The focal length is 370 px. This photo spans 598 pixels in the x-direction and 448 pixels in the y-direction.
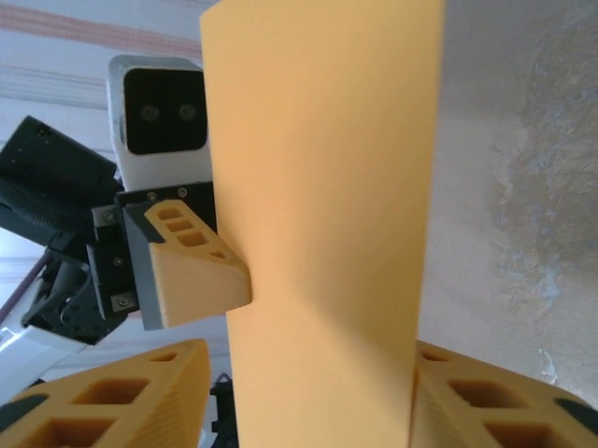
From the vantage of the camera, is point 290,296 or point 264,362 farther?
point 264,362

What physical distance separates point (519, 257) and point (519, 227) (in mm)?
19

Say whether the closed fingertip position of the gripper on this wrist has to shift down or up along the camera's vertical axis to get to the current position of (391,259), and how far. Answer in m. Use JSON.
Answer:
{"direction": "up", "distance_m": 0.027}

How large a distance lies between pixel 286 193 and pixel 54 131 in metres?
0.200

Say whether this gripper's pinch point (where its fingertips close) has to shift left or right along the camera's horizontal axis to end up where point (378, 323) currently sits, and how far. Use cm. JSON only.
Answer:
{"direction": "right", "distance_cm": 1.7}

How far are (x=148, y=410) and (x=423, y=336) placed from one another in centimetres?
29.4

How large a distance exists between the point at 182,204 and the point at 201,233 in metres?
0.026

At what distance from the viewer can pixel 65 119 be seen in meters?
0.617

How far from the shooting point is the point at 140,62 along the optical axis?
16.6 centimetres

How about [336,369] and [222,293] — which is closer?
[336,369]

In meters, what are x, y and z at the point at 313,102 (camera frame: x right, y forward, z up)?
(0.004, 0.086, 0.028)

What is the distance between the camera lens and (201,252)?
5.44 inches

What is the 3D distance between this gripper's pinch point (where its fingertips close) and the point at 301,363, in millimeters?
20

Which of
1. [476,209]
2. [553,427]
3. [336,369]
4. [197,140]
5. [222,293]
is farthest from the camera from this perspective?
[476,209]

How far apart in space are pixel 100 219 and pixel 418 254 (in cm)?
16.5

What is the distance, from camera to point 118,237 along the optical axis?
0.188 m

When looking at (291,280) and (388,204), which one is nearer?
(388,204)

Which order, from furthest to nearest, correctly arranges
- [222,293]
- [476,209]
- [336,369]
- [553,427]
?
1. [476,209]
2. [222,293]
3. [336,369]
4. [553,427]

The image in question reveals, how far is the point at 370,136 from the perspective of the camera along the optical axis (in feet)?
0.237

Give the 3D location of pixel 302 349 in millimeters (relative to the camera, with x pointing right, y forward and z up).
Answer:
(2, 109, -38)

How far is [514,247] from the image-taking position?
0.232 metres

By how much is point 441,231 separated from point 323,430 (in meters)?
0.224

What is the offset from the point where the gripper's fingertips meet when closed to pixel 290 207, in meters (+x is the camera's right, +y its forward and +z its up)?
(-0.003, 0.010, 0.038)

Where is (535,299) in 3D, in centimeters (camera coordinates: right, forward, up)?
(14.3, 21.8, -4.6)

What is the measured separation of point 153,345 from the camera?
76.5 cm

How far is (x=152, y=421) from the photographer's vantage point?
60mm

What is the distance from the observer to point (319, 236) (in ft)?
0.308
